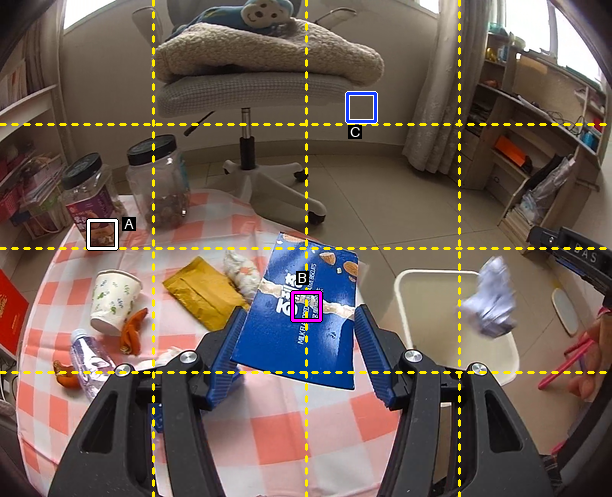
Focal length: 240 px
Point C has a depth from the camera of 1130 mm.
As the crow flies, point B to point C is 1374 mm.
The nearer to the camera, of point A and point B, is point B.
